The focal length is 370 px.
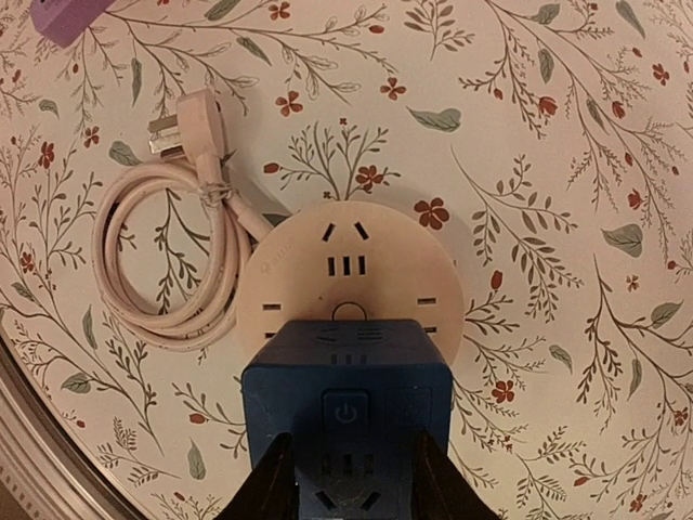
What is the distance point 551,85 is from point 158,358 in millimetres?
276

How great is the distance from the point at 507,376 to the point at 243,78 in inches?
8.57

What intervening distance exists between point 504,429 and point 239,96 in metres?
0.237

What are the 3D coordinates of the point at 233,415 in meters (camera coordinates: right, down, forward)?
(-0.065, 0.089, 0.190)

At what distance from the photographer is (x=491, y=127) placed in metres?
0.177

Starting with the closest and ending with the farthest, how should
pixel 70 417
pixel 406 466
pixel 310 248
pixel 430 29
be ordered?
pixel 406 466 → pixel 310 248 → pixel 430 29 → pixel 70 417

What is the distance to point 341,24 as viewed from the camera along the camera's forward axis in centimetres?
17.8

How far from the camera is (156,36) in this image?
18.4cm

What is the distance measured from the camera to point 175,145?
17.3cm

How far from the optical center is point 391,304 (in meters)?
0.154

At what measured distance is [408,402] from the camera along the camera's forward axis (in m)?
0.095

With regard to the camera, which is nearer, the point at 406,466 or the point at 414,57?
the point at 406,466

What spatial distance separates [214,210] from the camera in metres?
0.167

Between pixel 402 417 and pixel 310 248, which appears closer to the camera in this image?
pixel 402 417

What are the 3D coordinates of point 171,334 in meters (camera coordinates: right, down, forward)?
(-0.097, 0.042, 0.184)

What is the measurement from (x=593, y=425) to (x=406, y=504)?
0.163 m

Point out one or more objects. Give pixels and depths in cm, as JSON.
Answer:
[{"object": "blue cube adapter", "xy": [347, 417], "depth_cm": 9.5}, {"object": "round pink socket hub", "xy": [352, 260], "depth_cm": 15.4}]

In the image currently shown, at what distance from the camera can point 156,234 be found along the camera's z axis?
0.618ft
